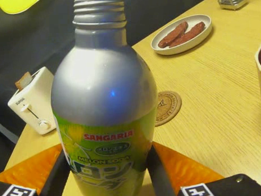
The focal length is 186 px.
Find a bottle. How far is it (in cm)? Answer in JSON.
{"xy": [103, 99], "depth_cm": 8.3}
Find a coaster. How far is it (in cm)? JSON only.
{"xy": [168, 107], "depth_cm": 31.2}
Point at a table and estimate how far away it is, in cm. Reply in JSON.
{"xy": [240, 156], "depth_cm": 15.8}
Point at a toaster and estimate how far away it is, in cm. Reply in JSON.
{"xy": [34, 101], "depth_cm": 43.5}
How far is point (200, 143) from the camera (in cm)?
21.4
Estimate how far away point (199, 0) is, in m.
0.733
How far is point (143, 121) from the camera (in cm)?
9.3
